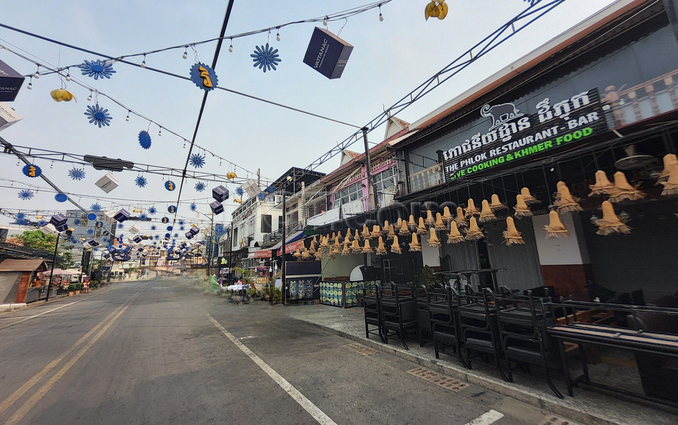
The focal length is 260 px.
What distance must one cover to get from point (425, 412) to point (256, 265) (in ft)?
103

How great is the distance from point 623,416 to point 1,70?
1177 cm

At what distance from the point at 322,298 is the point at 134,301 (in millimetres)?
14293

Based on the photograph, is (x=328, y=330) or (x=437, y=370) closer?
(x=437, y=370)

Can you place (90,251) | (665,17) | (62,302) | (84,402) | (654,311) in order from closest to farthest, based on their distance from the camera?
(654,311) → (84,402) → (665,17) → (62,302) → (90,251)

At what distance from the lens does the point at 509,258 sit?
918 cm

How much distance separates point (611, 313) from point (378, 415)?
595 centimetres

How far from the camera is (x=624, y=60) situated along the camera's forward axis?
7.17 metres

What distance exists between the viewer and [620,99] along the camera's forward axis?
6910mm

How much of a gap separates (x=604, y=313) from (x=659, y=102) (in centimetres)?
537

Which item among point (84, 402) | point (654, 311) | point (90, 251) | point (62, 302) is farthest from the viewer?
point (90, 251)

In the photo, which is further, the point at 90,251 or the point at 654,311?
the point at 90,251

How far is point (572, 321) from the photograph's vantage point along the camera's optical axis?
5434 millimetres

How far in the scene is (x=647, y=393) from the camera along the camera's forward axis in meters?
3.51

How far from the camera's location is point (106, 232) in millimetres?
23031

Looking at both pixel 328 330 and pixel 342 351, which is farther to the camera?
pixel 328 330

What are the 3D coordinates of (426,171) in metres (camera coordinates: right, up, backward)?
(4.16, 1.96, -12.31)

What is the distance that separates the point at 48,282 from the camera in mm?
29031

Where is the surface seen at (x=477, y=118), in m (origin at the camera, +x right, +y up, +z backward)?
(5.79, 3.92, -10.73)

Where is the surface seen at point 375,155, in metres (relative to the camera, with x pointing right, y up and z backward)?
(2.22, 3.51, -15.80)

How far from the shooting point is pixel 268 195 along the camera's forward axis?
21.2 metres

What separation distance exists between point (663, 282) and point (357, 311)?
977 centimetres

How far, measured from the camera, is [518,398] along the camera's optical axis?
4023mm
